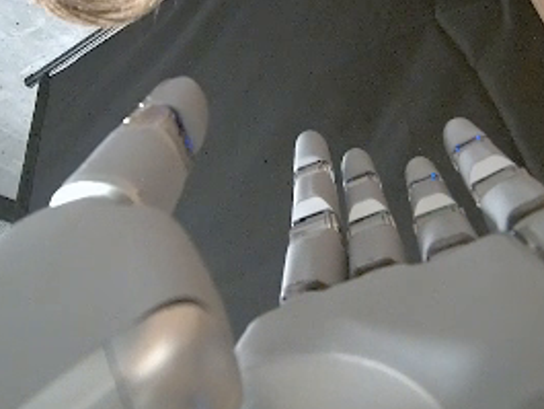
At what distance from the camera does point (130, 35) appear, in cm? Approximately 90.1 cm.
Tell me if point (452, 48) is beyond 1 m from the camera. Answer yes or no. No.
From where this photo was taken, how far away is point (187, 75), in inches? Approximately 30.3 in.
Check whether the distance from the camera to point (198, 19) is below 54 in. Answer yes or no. Yes.
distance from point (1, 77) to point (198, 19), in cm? Approximately 58.7 cm.
